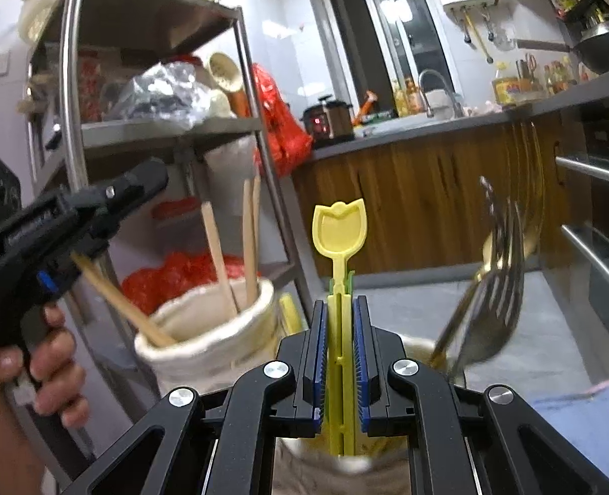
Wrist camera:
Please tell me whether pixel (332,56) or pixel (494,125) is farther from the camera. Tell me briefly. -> In this photo, of pixel (332,56) and pixel (494,125), the more distant one is pixel (332,56).
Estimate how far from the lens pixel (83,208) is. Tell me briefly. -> The distance between the lens and pixel (83,208) is 13.0 cm.
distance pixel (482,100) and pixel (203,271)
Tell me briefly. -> The real-world distance between pixel (482,100) and pixel (203,271) is approximately 176.9 cm.
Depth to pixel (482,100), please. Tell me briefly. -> The range from the camera to pixel (482,100) is 147.5 cm.
